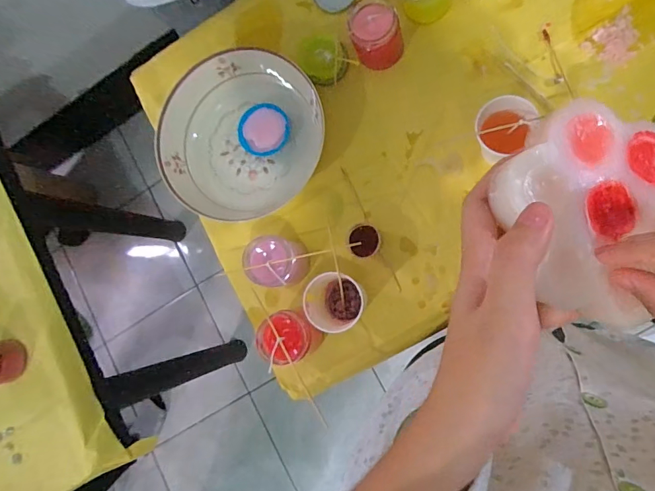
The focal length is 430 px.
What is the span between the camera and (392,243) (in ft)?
1.990

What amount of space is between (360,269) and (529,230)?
0.441m

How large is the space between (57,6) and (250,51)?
111.2cm

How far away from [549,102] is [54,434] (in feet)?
3.069

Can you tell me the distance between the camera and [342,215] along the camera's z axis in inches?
24.64

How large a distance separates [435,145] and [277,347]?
35.3 centimetres

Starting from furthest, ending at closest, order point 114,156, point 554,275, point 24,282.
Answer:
point 114,156 > point 24,282 > point 554,275

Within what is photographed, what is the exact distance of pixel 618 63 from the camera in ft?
1.743

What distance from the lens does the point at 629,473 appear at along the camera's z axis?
0.697 ft

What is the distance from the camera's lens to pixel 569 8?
0.555 m

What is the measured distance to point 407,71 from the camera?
60.9cm

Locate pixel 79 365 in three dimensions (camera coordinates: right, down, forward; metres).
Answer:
(-0.415, 0.203, 0.786)

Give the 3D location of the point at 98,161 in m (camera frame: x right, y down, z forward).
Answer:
(-0.862, -0.323, 1.741)

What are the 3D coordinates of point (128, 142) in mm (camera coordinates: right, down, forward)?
(-782, -415, 1809)

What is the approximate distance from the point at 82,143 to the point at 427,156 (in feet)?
4.963

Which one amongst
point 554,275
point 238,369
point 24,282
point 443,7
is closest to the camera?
point 554,275

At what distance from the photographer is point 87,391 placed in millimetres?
772

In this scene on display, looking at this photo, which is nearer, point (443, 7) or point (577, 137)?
point (577, 137)

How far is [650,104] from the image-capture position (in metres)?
0.515

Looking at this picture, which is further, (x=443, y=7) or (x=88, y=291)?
(x=88, y=291)

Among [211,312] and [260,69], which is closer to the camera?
[260,69]

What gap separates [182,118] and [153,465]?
1.500 meters

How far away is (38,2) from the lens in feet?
4.401
